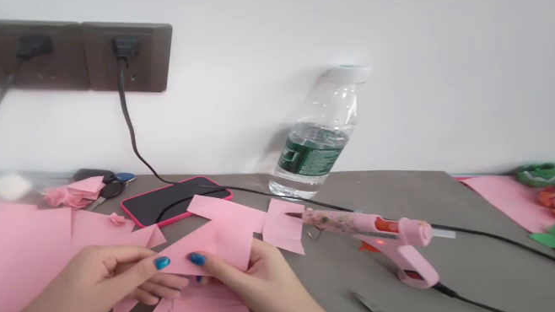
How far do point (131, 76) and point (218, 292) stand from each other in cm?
30.3

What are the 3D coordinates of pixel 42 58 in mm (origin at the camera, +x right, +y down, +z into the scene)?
(-215, -133, 198)

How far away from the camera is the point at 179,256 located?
219 millimetres

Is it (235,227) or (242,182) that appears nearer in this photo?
(235,227)

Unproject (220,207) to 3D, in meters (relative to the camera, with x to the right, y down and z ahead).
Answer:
(-0.067, 0.089, 0.349)

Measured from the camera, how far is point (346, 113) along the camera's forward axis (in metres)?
0.349

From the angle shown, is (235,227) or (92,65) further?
(235,227)

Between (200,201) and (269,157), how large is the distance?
5.66 inches

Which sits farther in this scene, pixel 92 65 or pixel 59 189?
pixel 59 189

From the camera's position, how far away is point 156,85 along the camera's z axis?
26.9 cm

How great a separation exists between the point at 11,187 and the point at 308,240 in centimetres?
39.1

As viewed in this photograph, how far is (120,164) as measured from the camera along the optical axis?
1.171 feet

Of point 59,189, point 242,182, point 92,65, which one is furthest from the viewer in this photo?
point 242,182

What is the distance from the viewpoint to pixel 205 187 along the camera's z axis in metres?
0.377

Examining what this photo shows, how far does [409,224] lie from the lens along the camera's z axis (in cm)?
30.4

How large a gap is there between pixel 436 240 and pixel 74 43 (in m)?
0.495

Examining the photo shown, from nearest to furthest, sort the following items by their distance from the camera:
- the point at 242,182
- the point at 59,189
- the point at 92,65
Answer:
1. the point at 92,65
2. the point at 59,189
3. the point at 242,182

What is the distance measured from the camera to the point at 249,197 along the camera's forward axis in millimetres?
387

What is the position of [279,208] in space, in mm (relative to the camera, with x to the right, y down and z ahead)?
(3, 93, 386)

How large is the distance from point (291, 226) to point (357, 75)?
0.752ft

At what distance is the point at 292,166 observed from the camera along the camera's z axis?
0.388 metres

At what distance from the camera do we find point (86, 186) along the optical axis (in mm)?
287

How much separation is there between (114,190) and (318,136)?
0.274 metres
